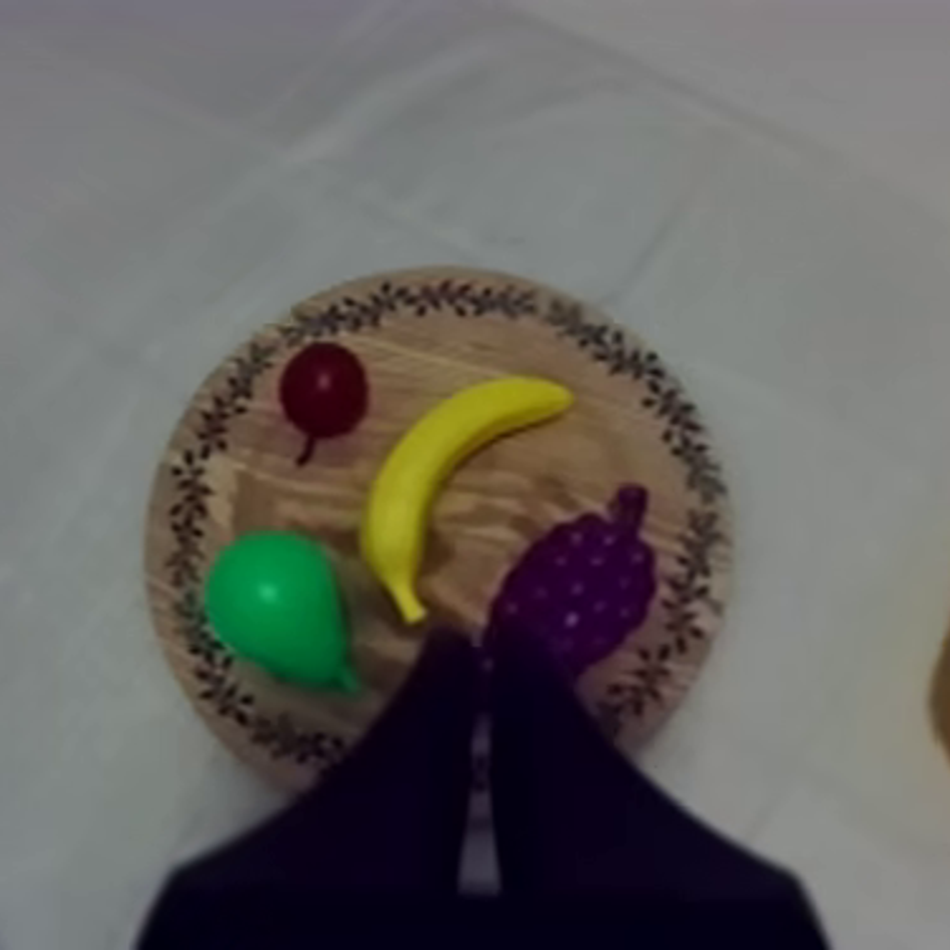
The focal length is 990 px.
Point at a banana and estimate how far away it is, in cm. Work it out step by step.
Location: (450, 456)
Edge pixels: (376, 579), (514, 376)
Apparent span = √((514 − 376)² + (579 − 376)²) = 245 px
Physical span ≈ 12.6 cm
Distance from the camera = focal length × physical span / apparent span = 990 × 12.6 / 245 = 50.9 cm
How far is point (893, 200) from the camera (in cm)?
61.4
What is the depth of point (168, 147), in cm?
61.0
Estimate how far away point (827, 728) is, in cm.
47.9
